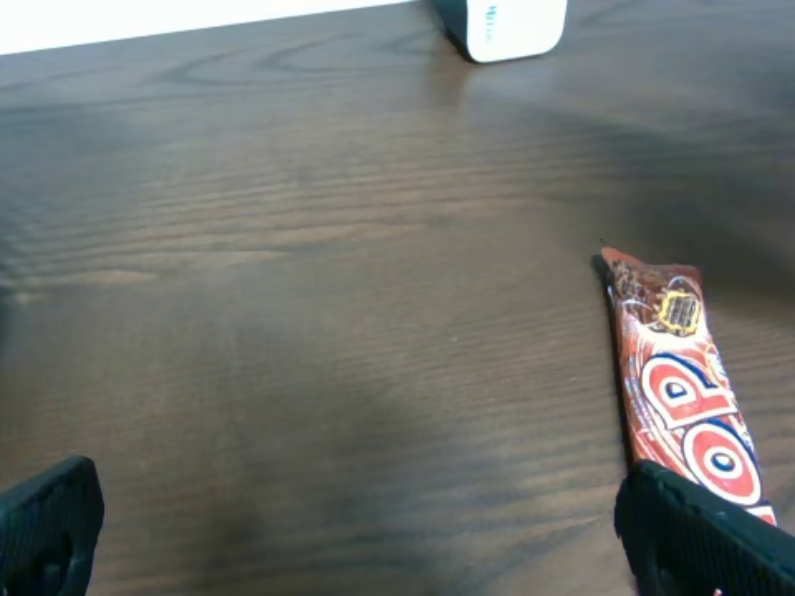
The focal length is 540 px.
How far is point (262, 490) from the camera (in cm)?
21.9
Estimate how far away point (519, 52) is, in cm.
46.2
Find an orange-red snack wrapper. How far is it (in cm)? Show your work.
Location: (688, 429)
Edge pixels: (626, 406), (726, 375)
Span in pixels = sqrt((726 - 626)^2 + (406 - 375)^2) = 105 px
True span: about 4.5 cm
Depth = focal length * true span / span in pixels = 540 * 4.5 / 105 = 23.1 cm
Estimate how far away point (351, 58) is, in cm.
47.5
